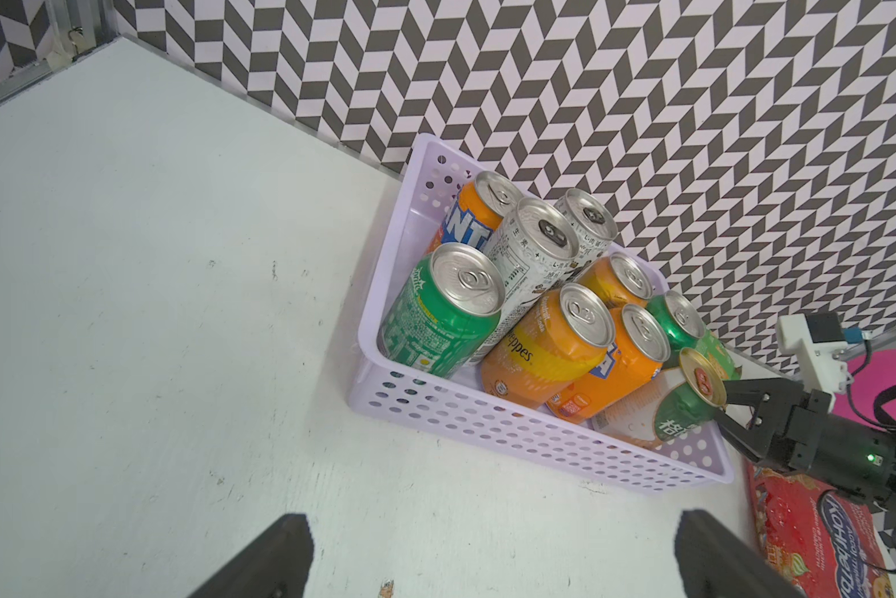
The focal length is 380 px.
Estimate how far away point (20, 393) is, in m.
0.203
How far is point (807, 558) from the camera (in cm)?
42.4
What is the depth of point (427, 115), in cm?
42.3
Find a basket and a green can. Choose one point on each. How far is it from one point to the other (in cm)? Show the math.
Basket: at (448, 408), depth ≈ 27.7 cm
Green can: at (440, 319), depth ≈ 25.0 cm
Gap across the image ≈ 6.1 cm
Depth gap = 27.7 − 25.0 = 2.7 cm
Distance = √(gap across the image² + depth gap²) = √(6.1² + 2.7²) = 6.7 cm
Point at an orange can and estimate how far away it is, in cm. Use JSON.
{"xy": [559, 341], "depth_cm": 29.5}
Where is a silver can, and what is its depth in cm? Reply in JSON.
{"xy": [532, 248], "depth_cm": 27.4}
